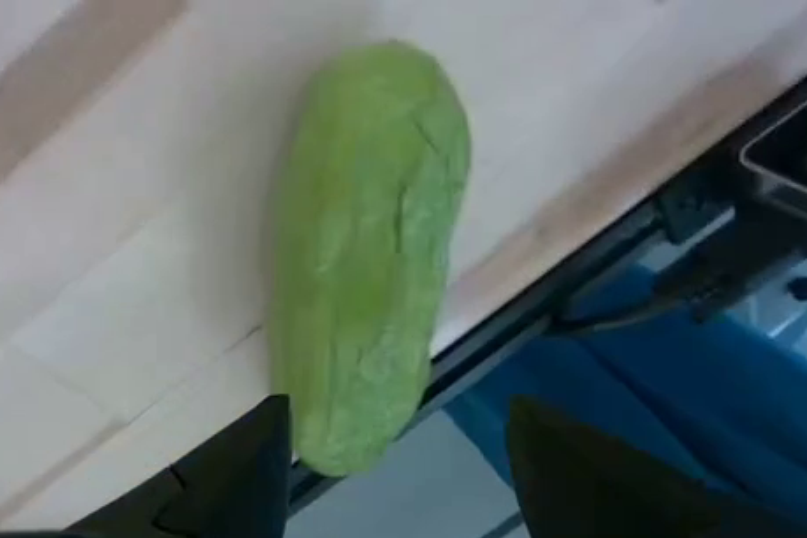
Where does the light green cucumber sit laterally compared with the fingertips? Answer: 0.5 centimetres to the left.
Self-check: in my camera frame, up or down to aim at the light green cucumber? Answer: Up.
Advance the TCP 2 centimetres along its approach direction: would it remain short of the light green cucumber? (yes/no) Answer: Yes.
